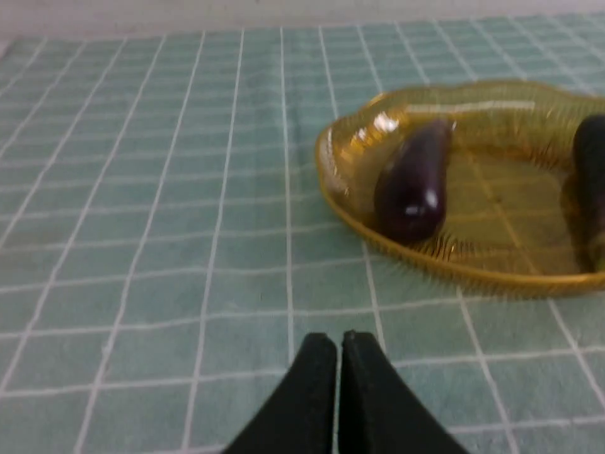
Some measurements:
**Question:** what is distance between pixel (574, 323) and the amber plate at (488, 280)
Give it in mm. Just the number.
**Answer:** 55

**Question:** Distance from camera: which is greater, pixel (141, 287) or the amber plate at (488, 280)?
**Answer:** pixel (141, 287)

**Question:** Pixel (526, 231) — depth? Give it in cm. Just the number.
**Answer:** 36.0

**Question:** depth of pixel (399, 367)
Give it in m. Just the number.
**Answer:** 0.279

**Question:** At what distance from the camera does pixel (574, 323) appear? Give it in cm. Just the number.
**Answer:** 29.5

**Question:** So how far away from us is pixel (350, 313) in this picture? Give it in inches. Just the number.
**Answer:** 12.3

